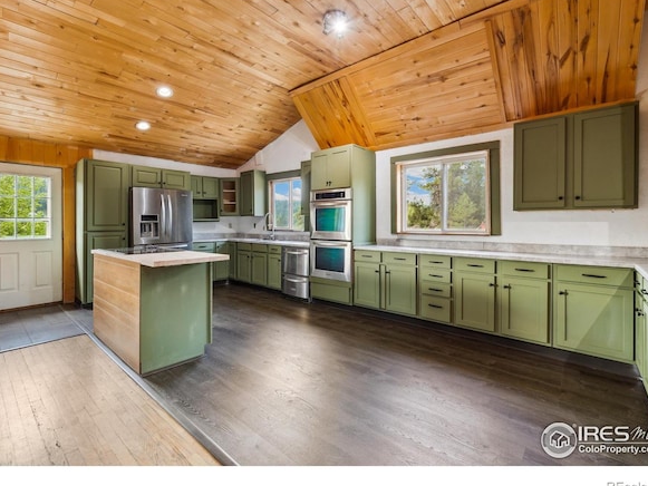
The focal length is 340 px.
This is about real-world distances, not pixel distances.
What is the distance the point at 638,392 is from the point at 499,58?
120 inches

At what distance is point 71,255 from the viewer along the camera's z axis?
16.6ft

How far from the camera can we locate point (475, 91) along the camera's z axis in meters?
3.65

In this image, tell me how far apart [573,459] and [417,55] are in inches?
143

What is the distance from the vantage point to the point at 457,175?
4299 mm

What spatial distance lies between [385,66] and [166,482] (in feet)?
13.5

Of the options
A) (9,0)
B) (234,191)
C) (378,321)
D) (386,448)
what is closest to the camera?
(386,448)

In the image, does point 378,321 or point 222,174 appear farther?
point 222,174

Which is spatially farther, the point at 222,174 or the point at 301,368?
the point at 222,174

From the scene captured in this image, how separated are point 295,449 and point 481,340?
8.16 feet

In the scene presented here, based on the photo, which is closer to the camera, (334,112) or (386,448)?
(386,448)

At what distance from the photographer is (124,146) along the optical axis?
5.36 meters

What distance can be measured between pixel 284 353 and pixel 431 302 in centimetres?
177

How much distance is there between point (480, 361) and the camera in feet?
9.83

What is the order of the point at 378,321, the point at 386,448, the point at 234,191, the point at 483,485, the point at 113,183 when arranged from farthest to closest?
the point at 234,191 → the point at 113,183 → the point at 378,321 → the point at 386,448 → the point at 483,485

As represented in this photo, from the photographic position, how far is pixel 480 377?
269 cm

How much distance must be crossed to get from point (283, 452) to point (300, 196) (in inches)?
191

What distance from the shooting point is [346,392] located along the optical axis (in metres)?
2.44

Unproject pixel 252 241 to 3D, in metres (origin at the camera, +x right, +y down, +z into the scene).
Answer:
(-1.31, -0.03, 6.17)

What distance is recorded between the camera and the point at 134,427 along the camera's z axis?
201 cm

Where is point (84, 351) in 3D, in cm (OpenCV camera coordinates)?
(-224, 102, 315)

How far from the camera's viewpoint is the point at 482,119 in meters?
3.89

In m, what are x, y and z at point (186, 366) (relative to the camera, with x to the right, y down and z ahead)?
(-1.17, 1.05, 2.88)
